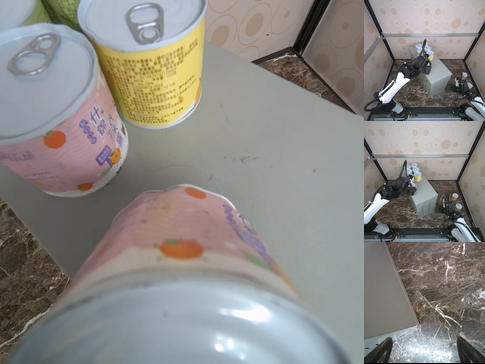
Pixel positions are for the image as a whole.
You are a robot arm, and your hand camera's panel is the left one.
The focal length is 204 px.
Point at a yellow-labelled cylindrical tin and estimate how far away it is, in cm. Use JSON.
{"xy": [153, 72], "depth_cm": 11.6}
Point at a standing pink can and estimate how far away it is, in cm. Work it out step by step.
Pixel: (36, 107)
Edges: (6, 166), (86, 38)
Span in the image = sqrt((86 - 6)^2 + (166 - 38)^2) = 151 px
Real span: about 7.4 cm
Distance from the camera = focal length * real span / span in the image = 204 * 7.4 / 151 = 10.0 cm
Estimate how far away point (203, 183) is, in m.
0.14
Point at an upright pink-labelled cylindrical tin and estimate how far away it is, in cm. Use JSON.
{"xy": [39, 126], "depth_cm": 8.8}
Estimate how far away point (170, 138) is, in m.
0.15
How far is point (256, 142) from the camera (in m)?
0.15
